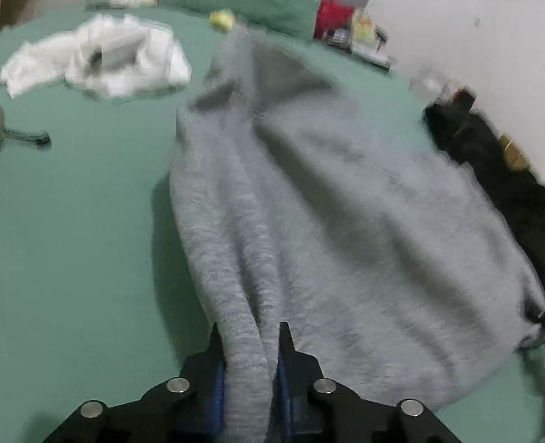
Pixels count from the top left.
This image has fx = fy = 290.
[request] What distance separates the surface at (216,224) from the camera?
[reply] Around 13.6 centimetres.
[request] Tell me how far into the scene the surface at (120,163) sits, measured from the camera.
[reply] Around 22.0 centimetres.
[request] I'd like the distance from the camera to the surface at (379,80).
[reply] Around 93.1 centimetres.
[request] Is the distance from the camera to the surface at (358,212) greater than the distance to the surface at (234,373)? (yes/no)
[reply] Yes.
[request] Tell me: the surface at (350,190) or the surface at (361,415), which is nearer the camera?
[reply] The surface at (361,415).
